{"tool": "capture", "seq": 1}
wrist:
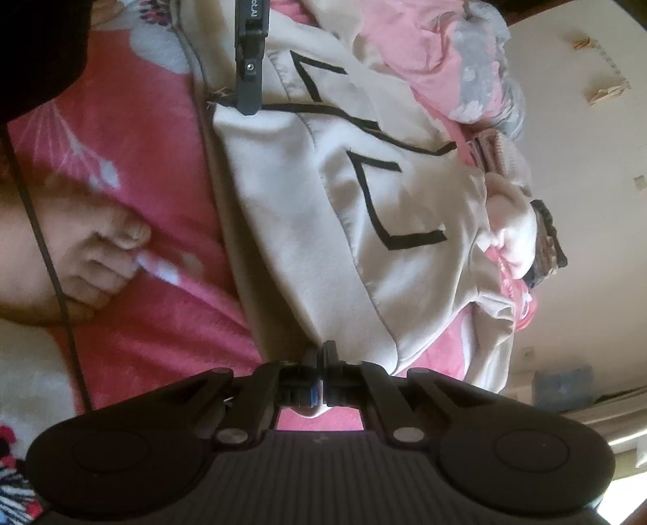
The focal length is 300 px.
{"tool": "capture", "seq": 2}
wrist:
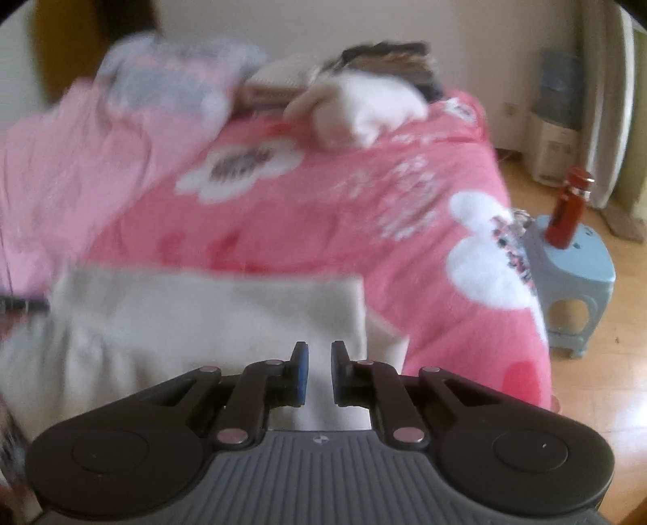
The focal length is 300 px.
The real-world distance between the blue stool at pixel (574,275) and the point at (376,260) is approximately 55.3 cm.
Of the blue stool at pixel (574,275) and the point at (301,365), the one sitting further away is the blue stool at pixel (574,275).
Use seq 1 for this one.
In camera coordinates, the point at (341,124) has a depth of 28.3 cm.
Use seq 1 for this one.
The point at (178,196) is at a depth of 15.9 cm.
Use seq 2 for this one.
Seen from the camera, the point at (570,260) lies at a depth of 52.3 cm.
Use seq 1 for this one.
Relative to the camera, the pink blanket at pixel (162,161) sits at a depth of 15.6 cm.
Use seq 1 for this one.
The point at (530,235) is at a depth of 58.4 cm.
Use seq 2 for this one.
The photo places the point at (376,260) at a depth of 28.2 cm.
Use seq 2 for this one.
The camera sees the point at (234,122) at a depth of 72.6 cm.
